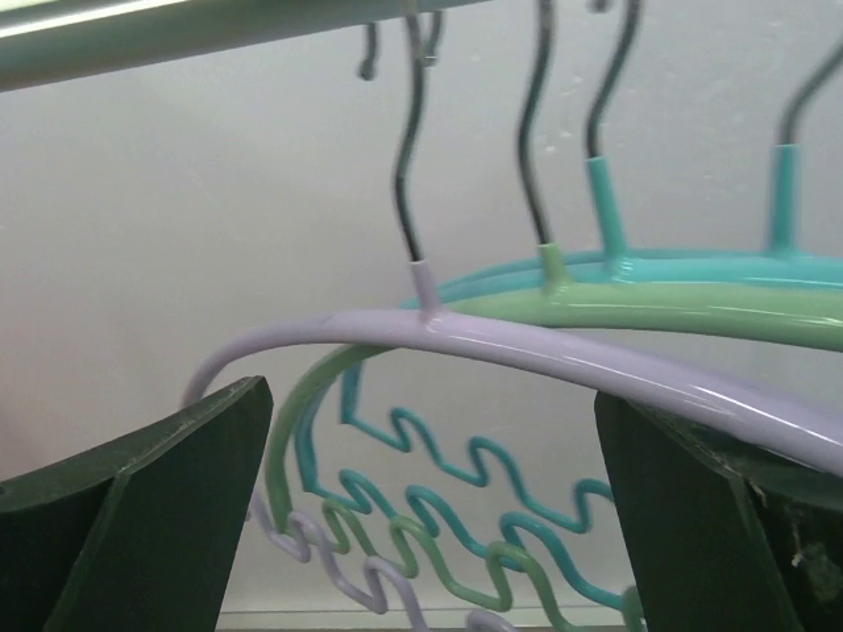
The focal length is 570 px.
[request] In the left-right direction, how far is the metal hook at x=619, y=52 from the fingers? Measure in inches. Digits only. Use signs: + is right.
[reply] +4.9
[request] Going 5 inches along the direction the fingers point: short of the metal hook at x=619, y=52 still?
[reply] yes
